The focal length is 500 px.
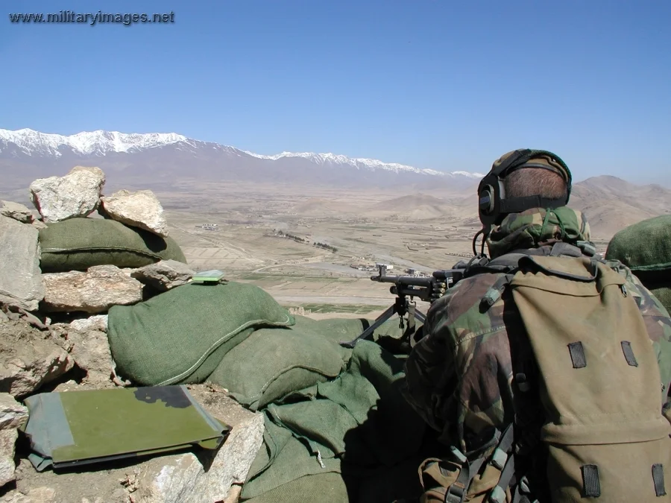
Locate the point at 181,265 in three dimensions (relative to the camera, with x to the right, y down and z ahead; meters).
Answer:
(-1.08, 0.10, 3.51)

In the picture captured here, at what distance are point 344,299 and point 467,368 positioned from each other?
78.7 feet

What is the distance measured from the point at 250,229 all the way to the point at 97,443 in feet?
182

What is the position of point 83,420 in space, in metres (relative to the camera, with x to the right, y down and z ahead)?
(-1.15, 0.77, 2.29)

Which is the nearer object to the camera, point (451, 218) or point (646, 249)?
point (646, 249)

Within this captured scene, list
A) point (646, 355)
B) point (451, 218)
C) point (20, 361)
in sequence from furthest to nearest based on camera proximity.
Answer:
1. point (451, 218)
2. point (20, 361)
3. point (646, 355)

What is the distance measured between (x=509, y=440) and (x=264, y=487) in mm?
1450

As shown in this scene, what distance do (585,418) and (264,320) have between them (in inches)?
92.5

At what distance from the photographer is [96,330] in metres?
3.05

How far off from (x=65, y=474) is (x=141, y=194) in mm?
2172

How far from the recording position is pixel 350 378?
10.4ft

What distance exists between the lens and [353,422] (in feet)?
9.12

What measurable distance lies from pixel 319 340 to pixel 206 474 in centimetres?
135

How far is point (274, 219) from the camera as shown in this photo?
2837 inches

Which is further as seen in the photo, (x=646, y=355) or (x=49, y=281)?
(x=49, y=281)

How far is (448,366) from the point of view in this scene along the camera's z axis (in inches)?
69.7

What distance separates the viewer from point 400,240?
51.5 meters

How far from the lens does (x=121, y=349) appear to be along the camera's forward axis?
288 centimetres

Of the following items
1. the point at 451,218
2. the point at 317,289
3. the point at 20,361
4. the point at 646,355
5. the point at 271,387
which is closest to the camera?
the point at 646,355

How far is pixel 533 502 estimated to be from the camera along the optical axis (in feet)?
4.87

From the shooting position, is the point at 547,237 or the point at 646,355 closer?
the point at 646,355

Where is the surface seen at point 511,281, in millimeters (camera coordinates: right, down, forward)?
(566, 96, 1610)

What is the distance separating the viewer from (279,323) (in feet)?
11.6
